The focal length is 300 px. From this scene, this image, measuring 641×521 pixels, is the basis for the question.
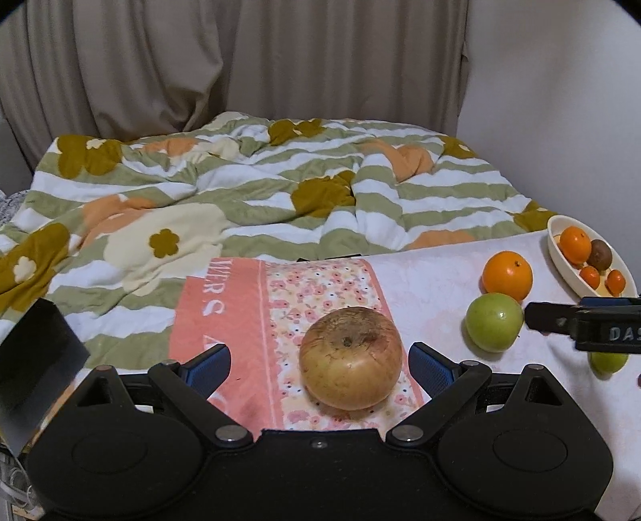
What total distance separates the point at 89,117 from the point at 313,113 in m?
1.01

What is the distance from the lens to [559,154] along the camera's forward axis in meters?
0.73

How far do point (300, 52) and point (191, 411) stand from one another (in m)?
1.34

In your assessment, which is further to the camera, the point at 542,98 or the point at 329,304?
the point at 542,98

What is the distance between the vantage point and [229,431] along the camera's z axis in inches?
2.46

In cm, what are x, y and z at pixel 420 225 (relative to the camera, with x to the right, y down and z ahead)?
(23.4, -12.7, 67.3)

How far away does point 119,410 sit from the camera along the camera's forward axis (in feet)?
0.20

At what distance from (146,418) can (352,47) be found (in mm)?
1395

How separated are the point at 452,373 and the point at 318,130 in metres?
1.08

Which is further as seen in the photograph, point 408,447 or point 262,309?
point 262,309

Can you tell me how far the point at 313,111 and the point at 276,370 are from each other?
129.5 cm

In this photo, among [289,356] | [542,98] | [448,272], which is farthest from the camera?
[542,98]

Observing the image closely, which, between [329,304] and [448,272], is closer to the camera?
[329,304]

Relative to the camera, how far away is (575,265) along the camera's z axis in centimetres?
32.8

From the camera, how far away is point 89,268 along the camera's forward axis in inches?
19.70

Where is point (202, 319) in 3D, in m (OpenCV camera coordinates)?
(-0.103, 0.035, 0.246)

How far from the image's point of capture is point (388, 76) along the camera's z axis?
1.13 metres

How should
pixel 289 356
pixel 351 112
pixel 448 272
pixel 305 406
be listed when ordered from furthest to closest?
pixel 351 112
pixel 448 272
pixel 289 356
pixel 305 406

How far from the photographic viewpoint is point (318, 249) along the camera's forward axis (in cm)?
56.4

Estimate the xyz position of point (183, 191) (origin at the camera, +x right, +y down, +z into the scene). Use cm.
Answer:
(-36.2, -23.3, 71.0)

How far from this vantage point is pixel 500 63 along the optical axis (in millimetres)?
817

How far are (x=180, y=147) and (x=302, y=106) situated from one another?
0.64 meters

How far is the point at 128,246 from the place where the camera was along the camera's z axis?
0.53 m
